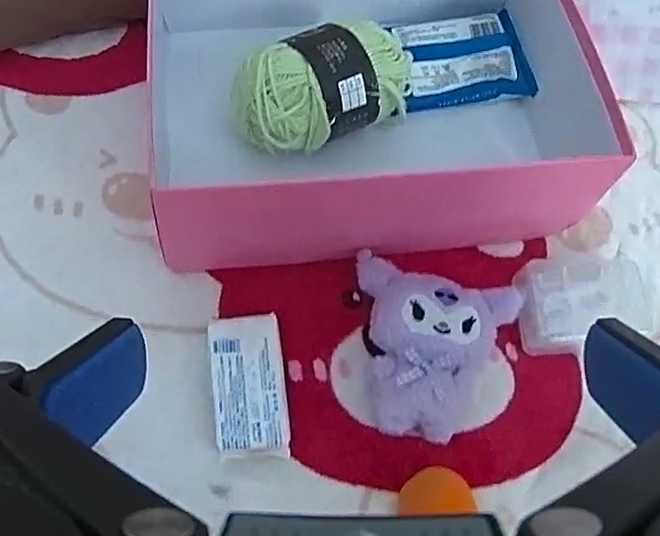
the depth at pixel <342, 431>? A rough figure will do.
406 millimeters
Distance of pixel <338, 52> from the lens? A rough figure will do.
430 millimeters
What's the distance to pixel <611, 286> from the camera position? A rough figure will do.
444 millimeters
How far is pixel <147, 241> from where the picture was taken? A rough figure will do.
442 millimeters
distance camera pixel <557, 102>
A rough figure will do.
474 millimeters
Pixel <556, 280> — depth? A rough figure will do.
442 millimeters
